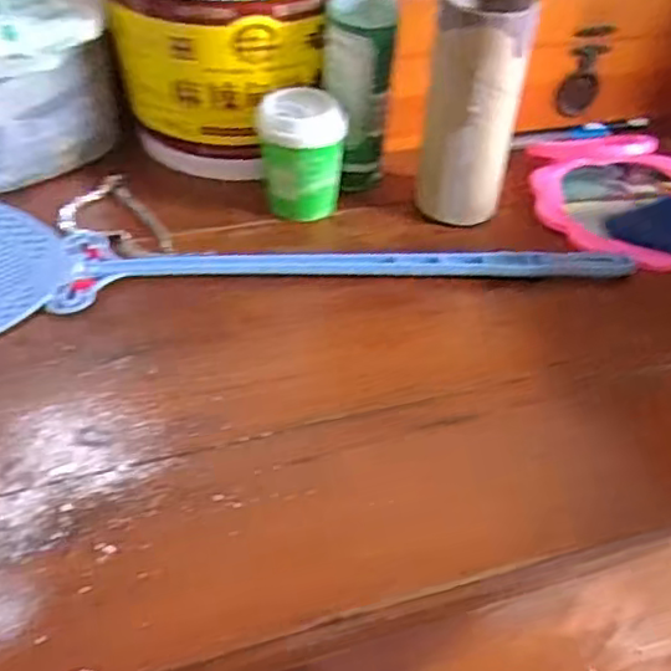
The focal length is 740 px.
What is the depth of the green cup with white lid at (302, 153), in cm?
50.8
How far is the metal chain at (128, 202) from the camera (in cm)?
50.6
